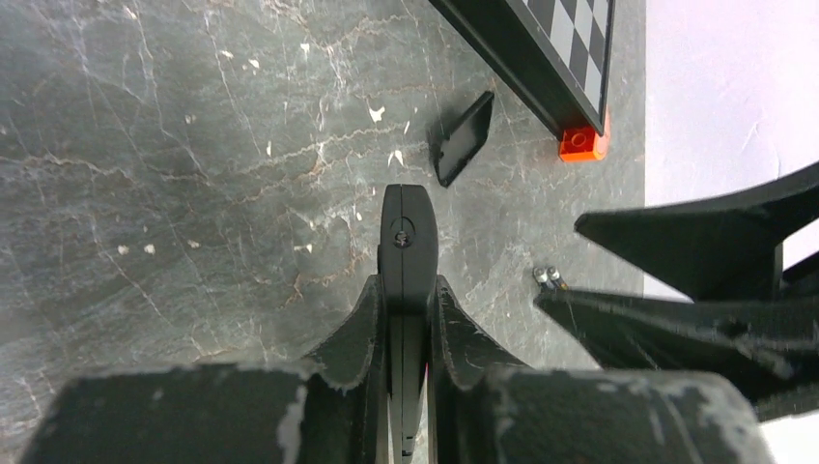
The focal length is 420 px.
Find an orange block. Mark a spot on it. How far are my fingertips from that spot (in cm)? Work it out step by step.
Where the fingertips would meet: at (410, 285), depth ≈ 14.9 cm
Orange block: at (584, 147), depth ≈ 37.2 cm
Forward = object depth − fingertip depth = 37.2 − 14.9 = 22.3 cm
Right of the fingertips ≈ 15.3 cm
Down from the fingertips ≈ -9.5 cm
Straight-line distance = √(forward² + right² + down²) = √(22.3² + 15.3² + (-9.5)²) = 28.7 cm
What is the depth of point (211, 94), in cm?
14.5
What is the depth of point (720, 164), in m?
0.626
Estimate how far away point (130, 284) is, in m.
0.128
